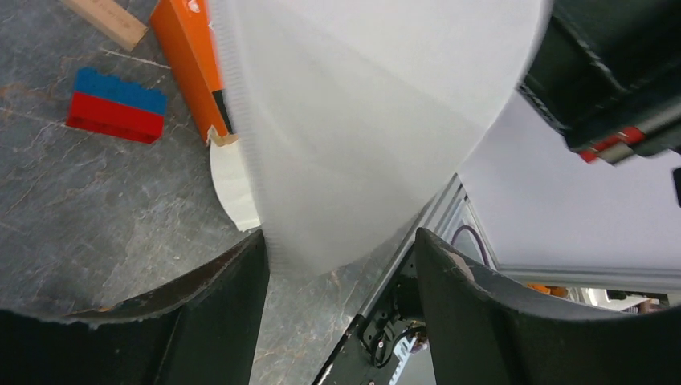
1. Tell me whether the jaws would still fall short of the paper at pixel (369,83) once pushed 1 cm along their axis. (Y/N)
Y
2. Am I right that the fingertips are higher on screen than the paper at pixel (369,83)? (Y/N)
N
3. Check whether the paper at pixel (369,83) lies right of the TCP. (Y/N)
Y
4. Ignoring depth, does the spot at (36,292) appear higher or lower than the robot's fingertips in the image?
lower
